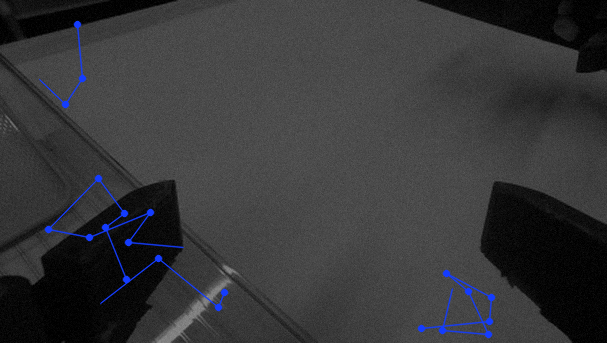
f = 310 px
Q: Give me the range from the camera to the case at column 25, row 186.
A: 18.6 cm
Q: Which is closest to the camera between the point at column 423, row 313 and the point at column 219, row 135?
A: the point at column 423, row 313
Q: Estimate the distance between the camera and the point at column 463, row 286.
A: 18.5 cm
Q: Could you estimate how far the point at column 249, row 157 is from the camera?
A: 23.5 cm
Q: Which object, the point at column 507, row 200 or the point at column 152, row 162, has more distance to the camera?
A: the point at column 152, row 162
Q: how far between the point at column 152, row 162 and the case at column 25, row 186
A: 7.1 cm
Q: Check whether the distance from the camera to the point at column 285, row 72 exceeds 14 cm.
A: yes
